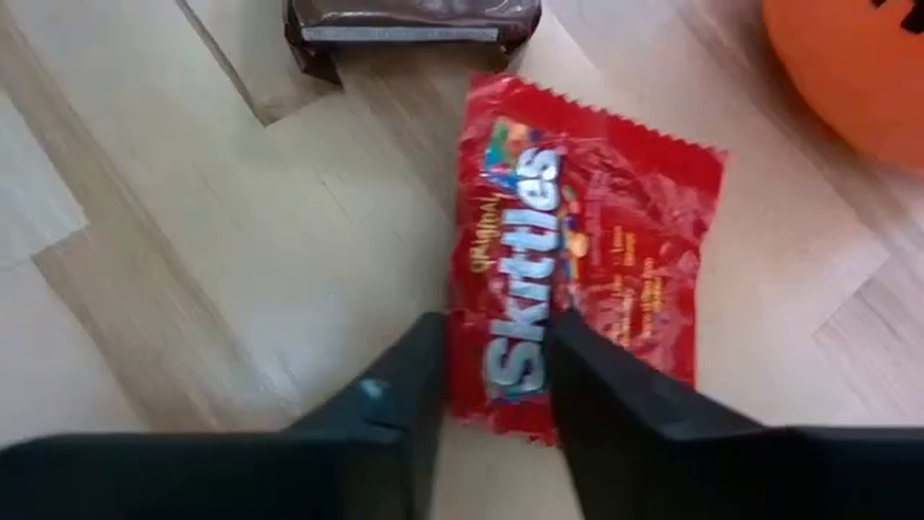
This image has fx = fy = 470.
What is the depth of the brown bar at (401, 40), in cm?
11.2
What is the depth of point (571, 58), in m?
0.13
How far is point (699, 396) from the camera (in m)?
0.07
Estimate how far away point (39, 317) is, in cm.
9.1
